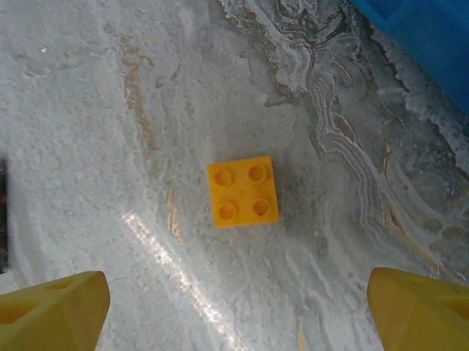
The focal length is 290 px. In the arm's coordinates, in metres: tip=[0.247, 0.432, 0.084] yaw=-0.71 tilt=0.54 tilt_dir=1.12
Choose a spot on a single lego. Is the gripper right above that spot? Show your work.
Single lego: at (243, 191)
Spot straight below the gripper: (255, 250)
Gap right in the picture ~ -0.003 m
Gap up in the picture ~ 0.031 m
Picture right, in the arm's axes = (cos(yaw), sin(yaw)) = (cos(-0.71), sin(-0.71)) = (0.758, -0.652)
Picture up, in the arm's axes = (-sin(yaw), cos(yaw)) = (0.652, 0.758)
Move = gap right * picture right + gap up * picture up = -0.003 * (0.758, -0.652) + 0.031 * (0.652, 0.758) = (0.018, 0.025) m
Goal = tip + move = (0.247, 0.432) + (0.018, 0.025) = (0.265, 0.457) m
Length of the move = sqrt(0.018**2 + 0.025**2) = 0.031 m
Lined up (within 0.02 m)? 0.031 >= 0.02, so no
